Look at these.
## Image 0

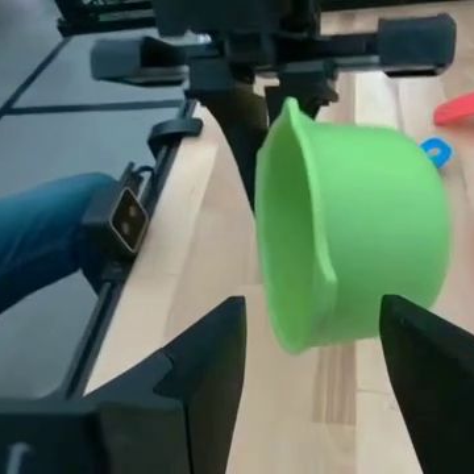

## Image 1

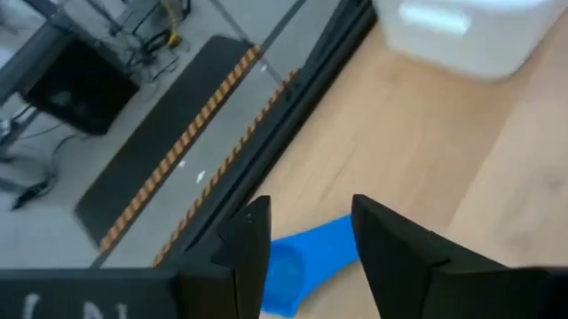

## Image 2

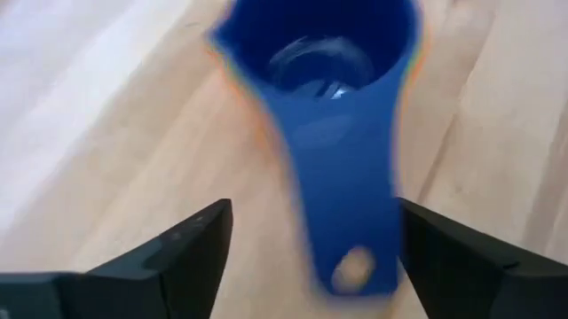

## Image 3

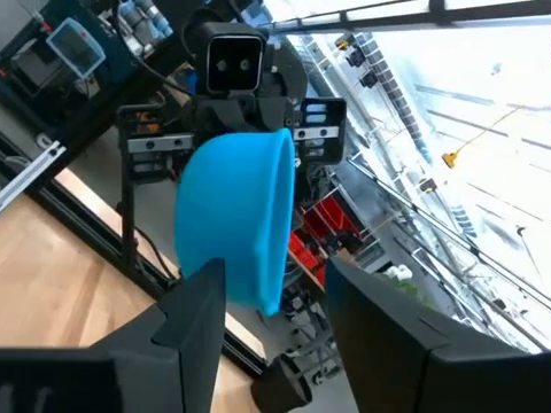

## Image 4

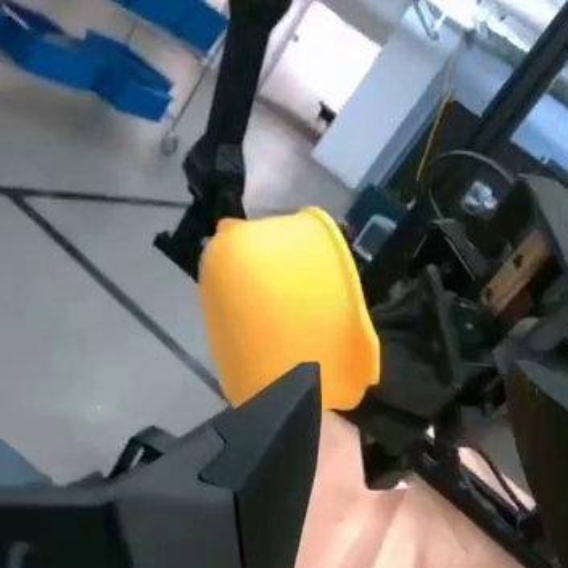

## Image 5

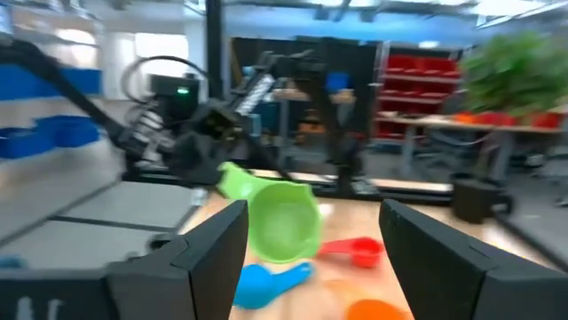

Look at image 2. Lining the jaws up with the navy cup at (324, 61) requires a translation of 10 millimeters right and 54 millimeters up.
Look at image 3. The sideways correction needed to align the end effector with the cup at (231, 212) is 13 millimeters left.
